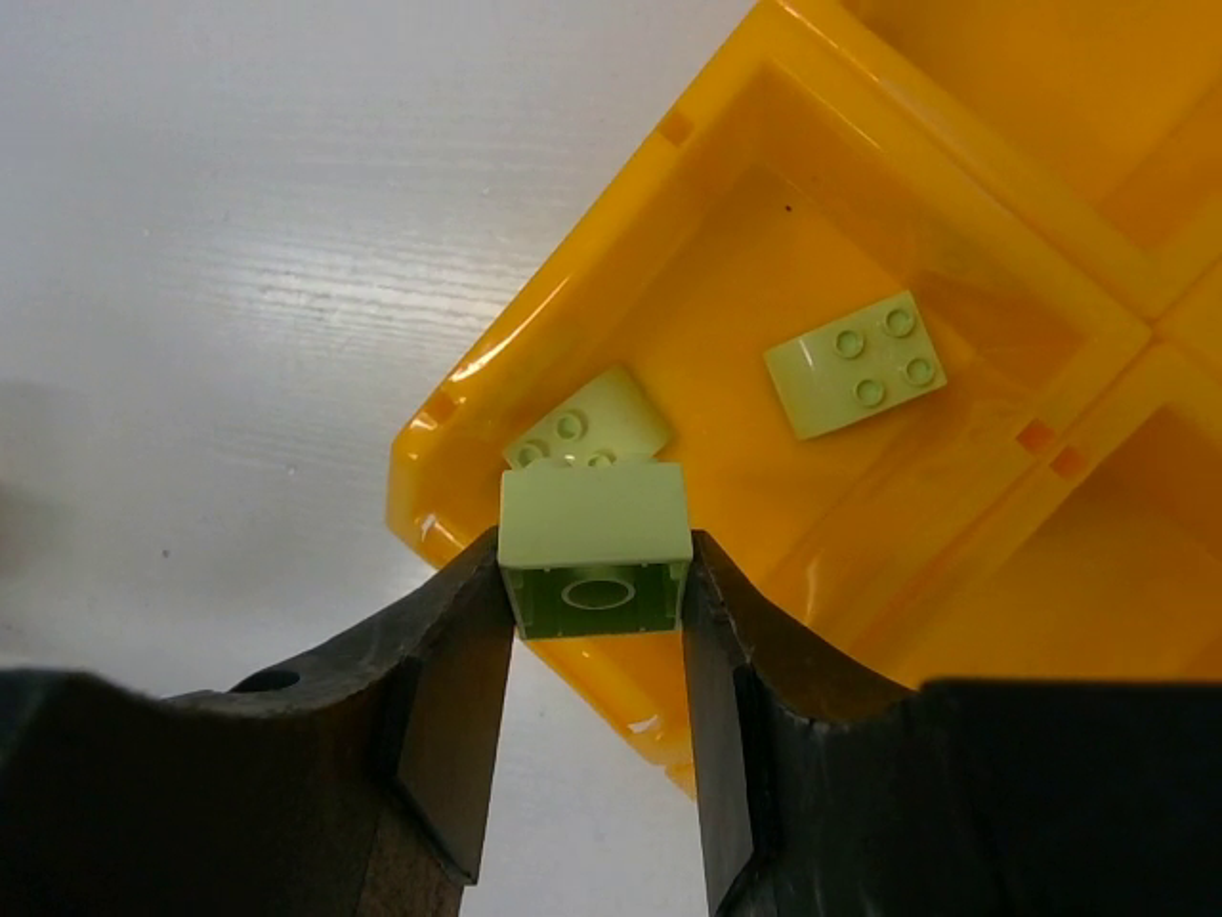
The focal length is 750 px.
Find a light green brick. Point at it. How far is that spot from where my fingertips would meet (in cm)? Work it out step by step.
Where the fingertips would meet: at (599, 548), depth ~ 14.9 cm
Light green brick: at (871, 362), depth ~ 22.4 cm
Ahead = object depth - fingertip depth = 22.4 - 14.9 = 7.5 cm
Right of the fingertips ~ 7.9 cm
Down from the fingertips ~ -4.6 cm
Straight-line distance = sqrt(ahead**2 + right**2 + down**2) = sqrt(7.5**2 + 7.9**2 + (-4.6)**2) = 11.8 cm
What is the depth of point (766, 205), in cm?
24.2
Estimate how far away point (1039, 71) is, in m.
0.229
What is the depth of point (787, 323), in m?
0.246
